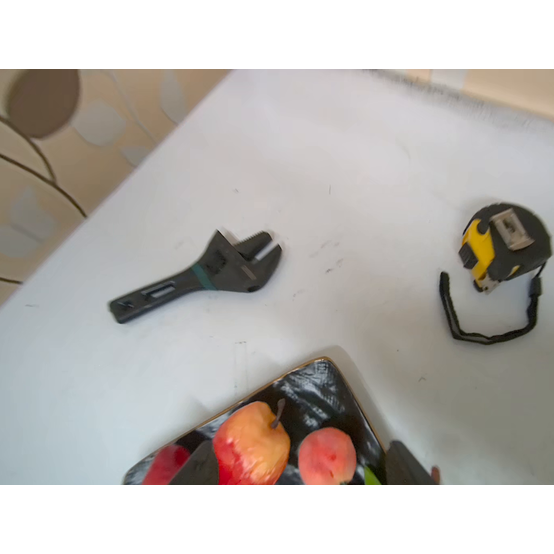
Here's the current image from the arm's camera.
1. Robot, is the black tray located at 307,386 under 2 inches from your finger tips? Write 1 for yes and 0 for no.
0
